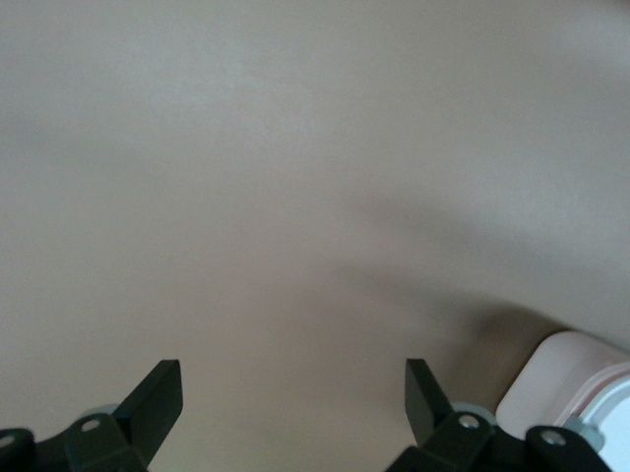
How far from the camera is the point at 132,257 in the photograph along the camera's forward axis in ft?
1.772

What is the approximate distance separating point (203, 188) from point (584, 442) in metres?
0.487

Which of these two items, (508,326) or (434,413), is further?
(508,326)

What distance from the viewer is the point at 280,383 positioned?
0.583 meters

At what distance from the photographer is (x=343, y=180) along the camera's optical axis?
0.505 m

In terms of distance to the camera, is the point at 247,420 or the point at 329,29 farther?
the point at 247,420

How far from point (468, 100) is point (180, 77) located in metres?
0.367

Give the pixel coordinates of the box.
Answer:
(575, 384)

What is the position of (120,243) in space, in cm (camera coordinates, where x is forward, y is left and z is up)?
(53.5, 27.8, -0.4)

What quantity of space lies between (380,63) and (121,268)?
1.480ft

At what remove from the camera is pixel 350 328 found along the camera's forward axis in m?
0.560

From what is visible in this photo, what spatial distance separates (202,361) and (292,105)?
0.394 meters

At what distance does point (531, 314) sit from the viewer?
0.544 meters

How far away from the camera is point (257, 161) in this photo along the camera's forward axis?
501mm

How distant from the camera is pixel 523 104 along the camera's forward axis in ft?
1.589

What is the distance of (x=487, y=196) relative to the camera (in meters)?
0.510

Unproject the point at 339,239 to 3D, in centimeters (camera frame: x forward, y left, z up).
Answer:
(52.7, -2.9, 0.1)

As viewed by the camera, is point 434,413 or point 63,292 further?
point 63,292
